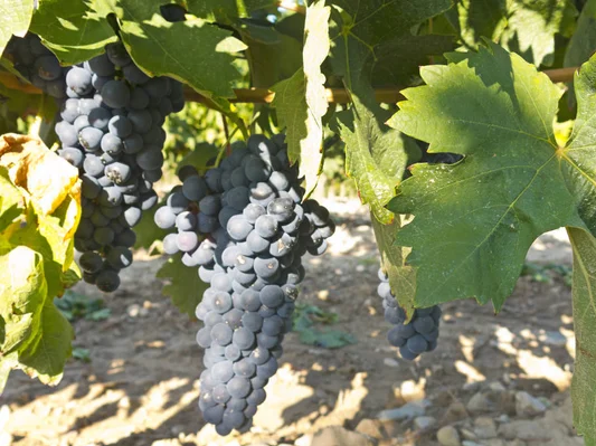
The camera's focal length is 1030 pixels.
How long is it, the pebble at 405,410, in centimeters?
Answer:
6.6 centimeters
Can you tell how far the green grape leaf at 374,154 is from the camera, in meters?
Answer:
0.718 meters
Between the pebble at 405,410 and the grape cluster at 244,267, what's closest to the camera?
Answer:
the grape cluster
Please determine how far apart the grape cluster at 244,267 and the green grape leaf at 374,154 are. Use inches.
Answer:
5.5 inches
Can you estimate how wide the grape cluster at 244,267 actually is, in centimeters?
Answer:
10.9 centimeters
